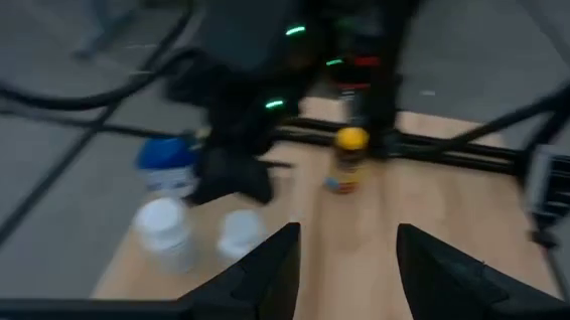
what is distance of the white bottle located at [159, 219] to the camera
0.334 metres.
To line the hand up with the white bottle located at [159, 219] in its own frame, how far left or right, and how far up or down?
Left: 0.181 metres, down: 0.093 metres.
